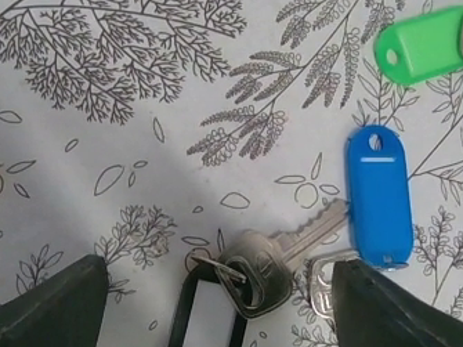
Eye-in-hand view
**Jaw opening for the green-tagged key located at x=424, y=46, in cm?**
Maybe 2.2 cm.

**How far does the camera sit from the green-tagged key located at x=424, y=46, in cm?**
19.0 cm.

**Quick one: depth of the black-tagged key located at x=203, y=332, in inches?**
It's roughly 6.2 in from the lens.

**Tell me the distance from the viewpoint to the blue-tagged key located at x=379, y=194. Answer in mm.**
175 mm, roughly.

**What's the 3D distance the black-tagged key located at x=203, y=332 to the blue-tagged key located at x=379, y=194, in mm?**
It's about 72 mm.

